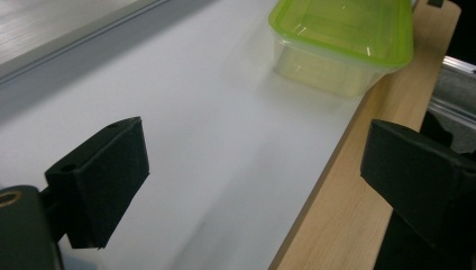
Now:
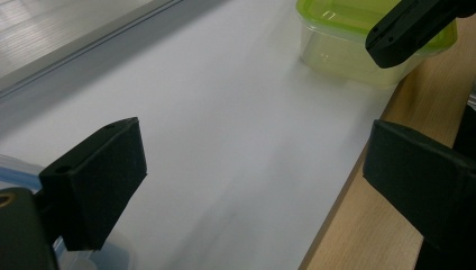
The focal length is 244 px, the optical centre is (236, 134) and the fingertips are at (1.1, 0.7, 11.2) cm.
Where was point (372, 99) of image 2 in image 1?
[341, 108]
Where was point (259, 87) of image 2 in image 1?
[234, 95]
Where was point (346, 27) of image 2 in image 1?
[315, 42]
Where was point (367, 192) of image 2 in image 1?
[333, 199]
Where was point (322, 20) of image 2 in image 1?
[293, 35]
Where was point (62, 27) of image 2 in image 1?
[31, 29]
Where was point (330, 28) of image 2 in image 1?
[301, 43]
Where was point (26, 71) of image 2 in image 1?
out of view
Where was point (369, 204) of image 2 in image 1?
[335, 210]
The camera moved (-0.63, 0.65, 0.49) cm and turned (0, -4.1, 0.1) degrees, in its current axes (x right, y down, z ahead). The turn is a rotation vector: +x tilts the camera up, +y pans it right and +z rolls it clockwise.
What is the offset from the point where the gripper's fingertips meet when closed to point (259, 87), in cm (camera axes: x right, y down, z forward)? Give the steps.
In image 1: (234, 95)
Lens distortion: small
With the camera's turn undone = (234, 95) rotated by (0, 4.1, -0.1) degrees = (251, 95)
Shift in x = 251 - 259 = -8 px, too small to triangulate
Estimated depth ≈ 20.7 cm
Right of the camera = (x - centre x) * depth / focal length = (259 - 236) * 20.7 / 244 = 2.0 cm
Down from the camera = (y - centre y) * depth / focal length = (87 - 134) * 20.7 / 244 = -4.0 cm
Offset = (right, down, depth) - fingertips = (2.0, -4.0, 20.7) - (1.1, 0.7, 11.2) = (0.9, -4.7, 9.5) cm
Between the fingers? no
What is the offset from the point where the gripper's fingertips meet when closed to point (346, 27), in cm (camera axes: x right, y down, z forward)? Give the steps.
In image 1: (315, 42)
Lens distortion: small
With the camera's turn undone = (315, 42) rotated by (0, 4.1, -0.1) degrees = (335, 39)
Shift in y = 39 - 27 = 12 px
Pixels from centre = 39 - 134 = -95 px
Depth = (focal length * move down - pixels from centre * move ahead) / shift = (244 * 0.65 - (-95) * 0.49) / 12 = (158.6 - (-46.55)) / 12 = 205.15 / 12 = 17.1 cm
Right of the camera = (x - centre x) * depth / focal length = (346 - 236) * 17.1 / 244 = 7.7 cm
Down from the camera = (y - centre y) * depth / focal length = (27 - 134) * 17.1 / 244 = -7.5 cm
Offset = (right, down, depth) - fingertips = (7.7, -7.5, 17.1) - (1.1, 0.7, 11.2) = (6.6, -8.2, 5.9) cm
Between the fingers? no
